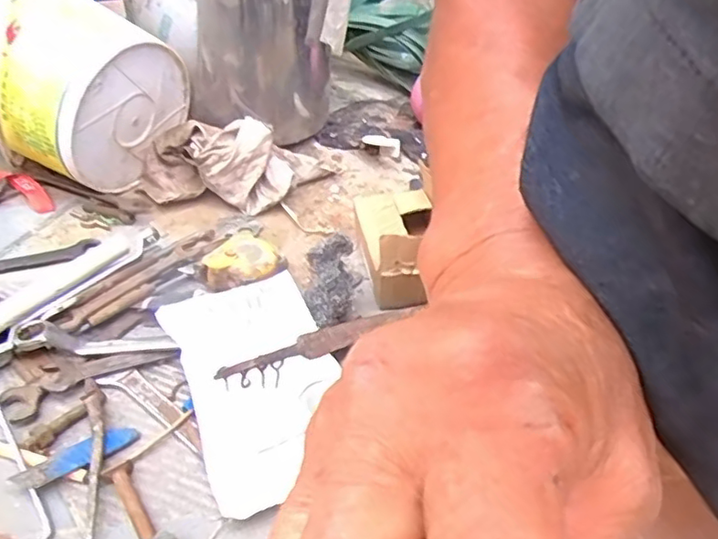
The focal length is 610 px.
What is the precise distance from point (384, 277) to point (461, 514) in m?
0.467

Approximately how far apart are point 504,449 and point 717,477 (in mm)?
63

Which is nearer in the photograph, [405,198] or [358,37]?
[405,198]

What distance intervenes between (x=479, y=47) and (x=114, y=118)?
0.473 metres

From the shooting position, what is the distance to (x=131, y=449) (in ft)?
1.452

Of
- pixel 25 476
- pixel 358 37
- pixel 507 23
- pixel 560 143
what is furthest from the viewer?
pixel 358 37

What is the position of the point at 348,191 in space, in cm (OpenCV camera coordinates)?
(-1.3, -9.5, 74.8)

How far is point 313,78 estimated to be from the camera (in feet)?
2.607

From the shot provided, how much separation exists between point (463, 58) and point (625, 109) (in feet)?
0.448

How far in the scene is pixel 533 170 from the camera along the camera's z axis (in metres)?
0.172

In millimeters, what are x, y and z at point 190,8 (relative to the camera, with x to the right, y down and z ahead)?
(-187, -289, 679)

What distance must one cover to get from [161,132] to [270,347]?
0.326 m

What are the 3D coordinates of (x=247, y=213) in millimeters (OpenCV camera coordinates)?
(-124, -62, 679)

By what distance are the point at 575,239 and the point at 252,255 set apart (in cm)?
44.9

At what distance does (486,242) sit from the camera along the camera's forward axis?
0.183 m

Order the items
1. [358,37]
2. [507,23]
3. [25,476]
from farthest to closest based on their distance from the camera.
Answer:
[358,37], [25,476], [507,23]

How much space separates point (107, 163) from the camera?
25.15 inches

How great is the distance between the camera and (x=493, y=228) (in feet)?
0.609

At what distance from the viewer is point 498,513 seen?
0.332 ft

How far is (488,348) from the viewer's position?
11.2 centimetres

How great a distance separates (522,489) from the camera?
10.3 centimetres

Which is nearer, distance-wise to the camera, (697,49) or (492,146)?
(697,49)
